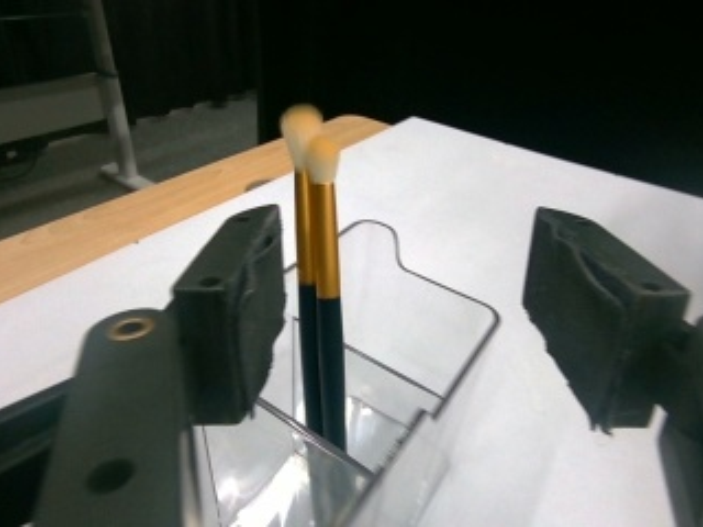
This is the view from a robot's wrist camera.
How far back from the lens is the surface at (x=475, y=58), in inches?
40.3 in

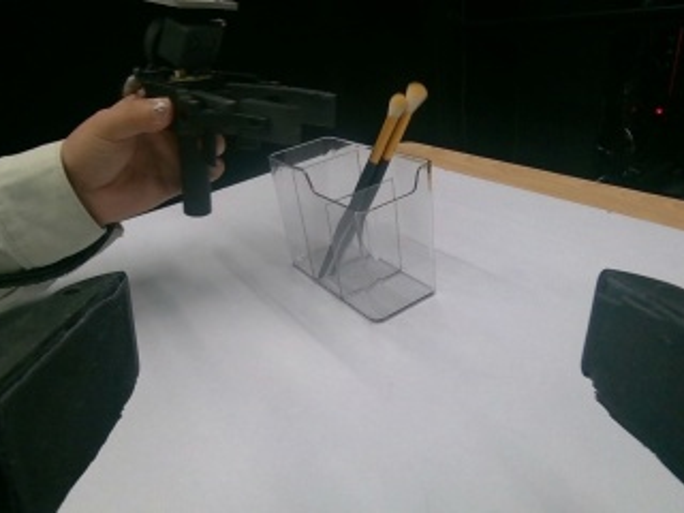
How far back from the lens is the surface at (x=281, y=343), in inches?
12.6 in

